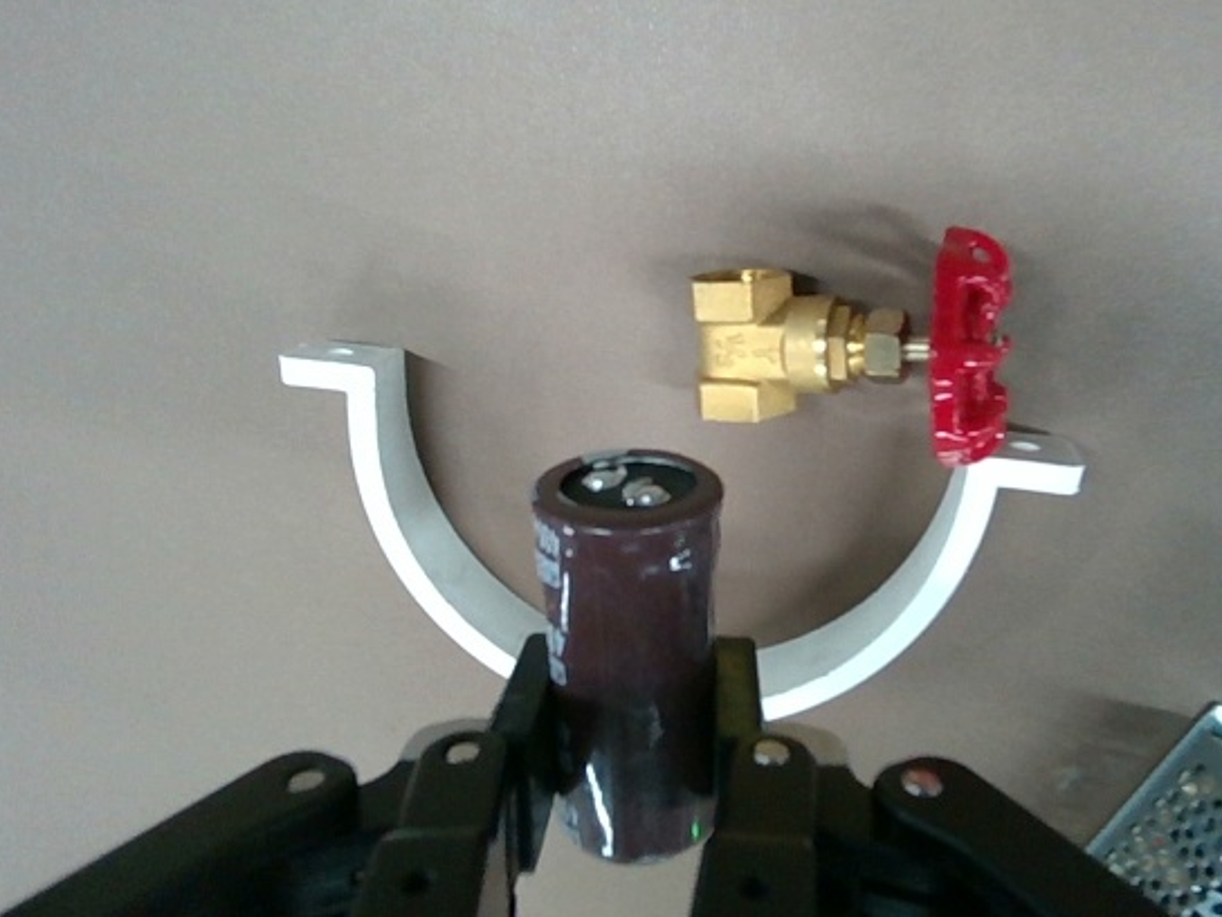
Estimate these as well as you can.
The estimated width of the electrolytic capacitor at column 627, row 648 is 0.026m.
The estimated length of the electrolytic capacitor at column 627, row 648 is 0.067m.
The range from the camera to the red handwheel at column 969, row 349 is 0.171m.
